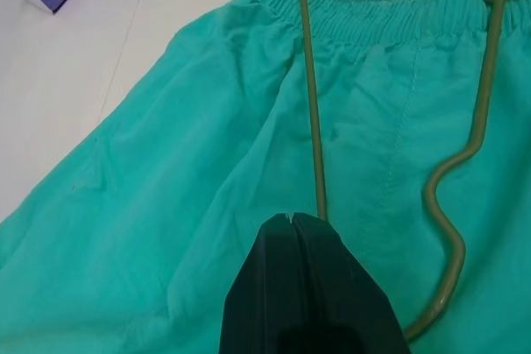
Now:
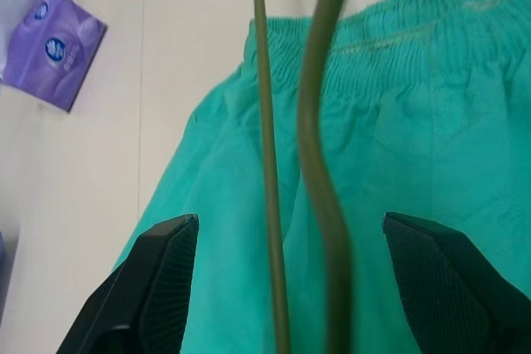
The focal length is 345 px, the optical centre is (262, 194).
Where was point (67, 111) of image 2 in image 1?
[53, 12]
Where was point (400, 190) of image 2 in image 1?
[364, 133]
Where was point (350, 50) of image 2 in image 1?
[355, 2]
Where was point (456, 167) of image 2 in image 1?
[423, 120]
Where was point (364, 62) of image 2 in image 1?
[364, 14]
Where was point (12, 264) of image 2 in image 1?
out of view
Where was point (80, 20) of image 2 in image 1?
out of view
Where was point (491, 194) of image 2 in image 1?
[448, 149]
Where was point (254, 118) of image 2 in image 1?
[241, 41]
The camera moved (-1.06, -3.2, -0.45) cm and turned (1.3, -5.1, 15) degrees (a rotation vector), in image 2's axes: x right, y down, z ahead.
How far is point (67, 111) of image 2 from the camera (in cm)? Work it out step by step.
Match in image 1: (53, 12)
Lens distortion: small
Corrected for the turn = (53, 12) rotated by (-1.3, 5.1, -15) degrees = (59, 83)
Disparity in y = 83 - 111 = -28 px
Pixels from centre = 83 - 194 = -111 px
Depth = (focal length * move down - pixels from centre * move ahead) / disparity = (345 * (-3.2) - (-111) * (-0.45)) / (-28) = (-1104 - 49.95) / (-28) = -1153.95 / (-28) = 41.2 cm
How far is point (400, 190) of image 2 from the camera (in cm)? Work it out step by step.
Match in image 1: (364, 133)
Lens distortion: small
Corrected for the turn = (364, 133) rotated by (-1.3, 5.1, -15) degrees = (378, 110)
Disparity in y = 110 - 190 = -80 px
Pixels from centre = 110 - 194 = -84 px
Depth = (focal length * move down - pixels from centre * move ahead) / disparity = (345 * (-3.2) - (-84) * (-0.45)) / (-80) = (-1104 - 37.8) / (-80) = -1141.8 / (-80) = 14.3 cm
